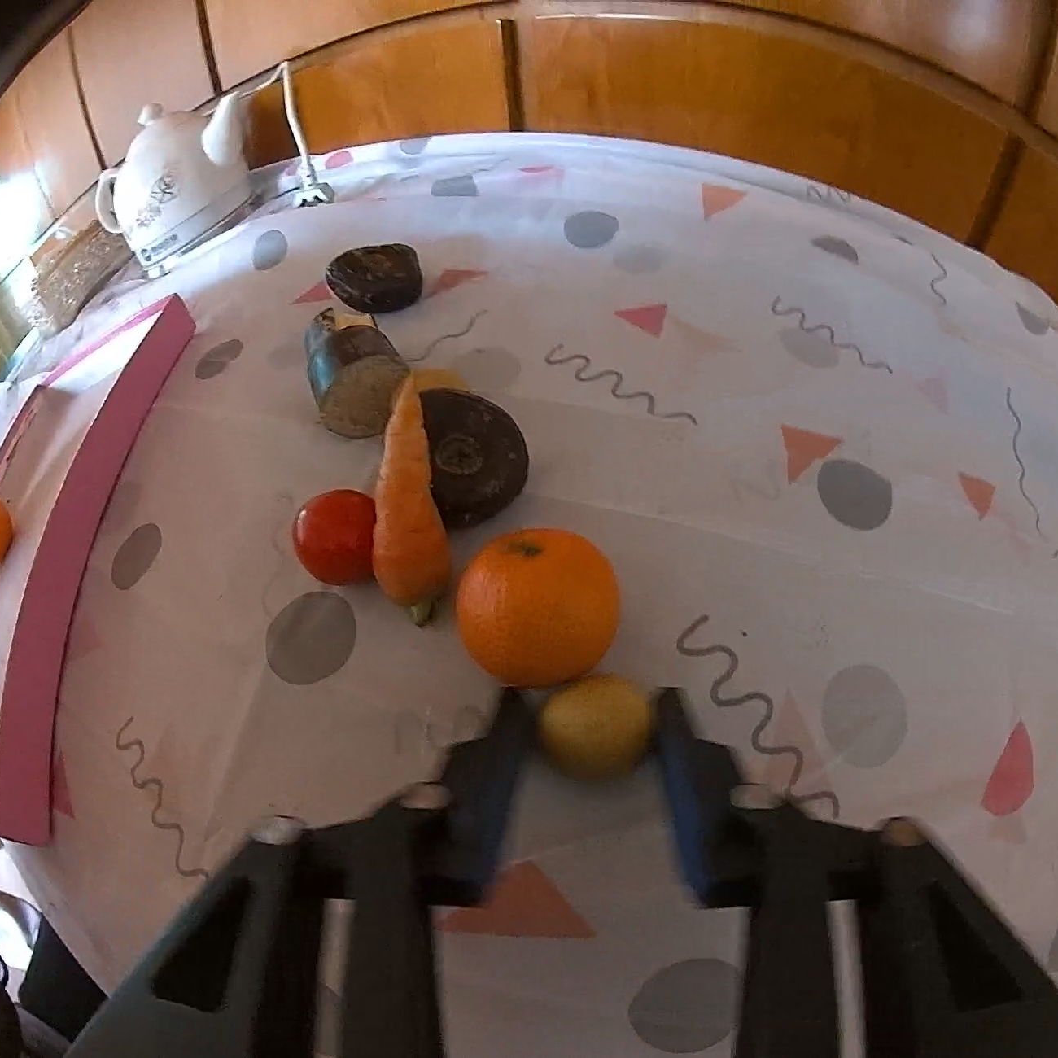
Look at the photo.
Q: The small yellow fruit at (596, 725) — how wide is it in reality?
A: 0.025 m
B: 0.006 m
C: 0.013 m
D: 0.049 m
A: A
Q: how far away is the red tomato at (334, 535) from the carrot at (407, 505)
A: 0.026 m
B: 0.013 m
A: A
